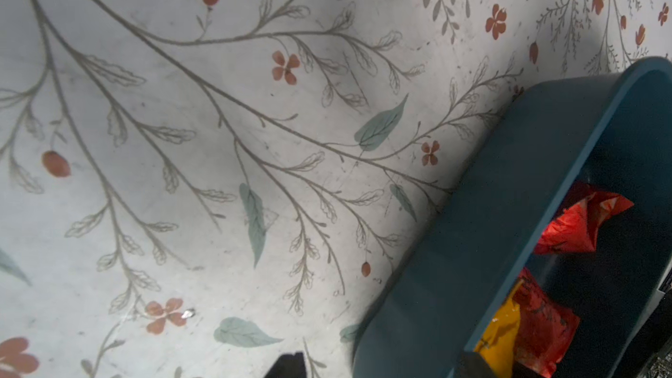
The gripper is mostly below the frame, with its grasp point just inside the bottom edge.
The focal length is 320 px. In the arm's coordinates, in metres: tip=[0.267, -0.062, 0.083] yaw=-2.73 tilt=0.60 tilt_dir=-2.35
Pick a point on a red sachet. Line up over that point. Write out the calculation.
Red sachet: at (569, 236)
Spot straight below the gripper: (295, 268)
Error right in the picture ≈ 0.165 m
Error up in the picture ≈ -0.008 m (measured in the arm's xy plane; from this camera angle, the point appears above the landing spot)
Picture right, in the arm's axes = (cos(yaw), sin(yaw)) = (cos(-2.73), sin(-2.73)) = (-0.916, -0.400)
Picture up, in the arm's axes = (-sin(yaw), cos(yaw)) = (0.400, -0.916)
Move = error right × picture right + error up × picture up = 0.165 × (-0.916, -0.400) + (-0.008) × (0.400, -0.916) = (-0.154, -0.059) m
New position = tip + move = (0.267, -0.062) + (-0.154, -0.059) = (0.113, -0.121) m
Length of the move = √((-0.154)² + (-0.059)²) = 0.165 m
Already lined up (within 0.02 m)? 0.165 ≥ 0.02, so no
